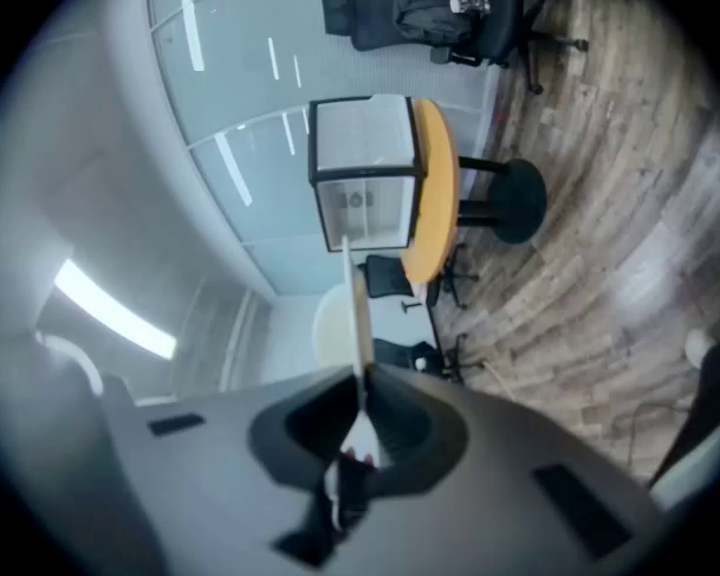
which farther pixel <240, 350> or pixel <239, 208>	Pixel <240, 350>.
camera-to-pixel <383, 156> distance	0.56 m.
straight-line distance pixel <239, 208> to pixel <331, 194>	1.10 m.
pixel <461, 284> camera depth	1.63 m.
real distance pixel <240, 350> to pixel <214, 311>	0.81 m.
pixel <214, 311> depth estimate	2.23 m.
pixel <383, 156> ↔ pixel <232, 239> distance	1.82 m.
